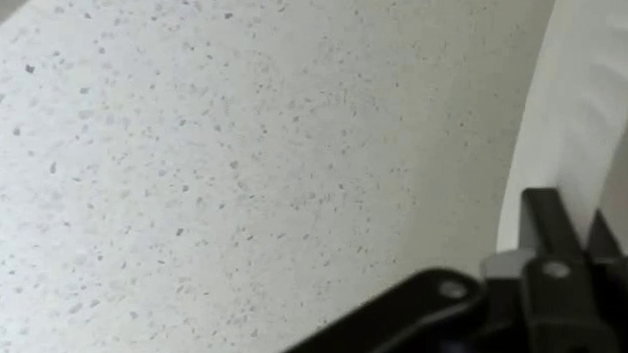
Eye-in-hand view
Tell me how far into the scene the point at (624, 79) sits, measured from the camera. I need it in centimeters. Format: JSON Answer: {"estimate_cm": 15.0}
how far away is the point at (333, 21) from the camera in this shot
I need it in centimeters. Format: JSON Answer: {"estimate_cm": 38.4}
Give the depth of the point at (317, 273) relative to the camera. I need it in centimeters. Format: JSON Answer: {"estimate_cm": 40.9}
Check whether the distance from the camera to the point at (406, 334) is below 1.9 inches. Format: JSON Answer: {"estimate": false}
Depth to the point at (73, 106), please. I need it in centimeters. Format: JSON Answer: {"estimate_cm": 29.6}
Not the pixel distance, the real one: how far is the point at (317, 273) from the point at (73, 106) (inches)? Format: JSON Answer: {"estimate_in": 6.6}
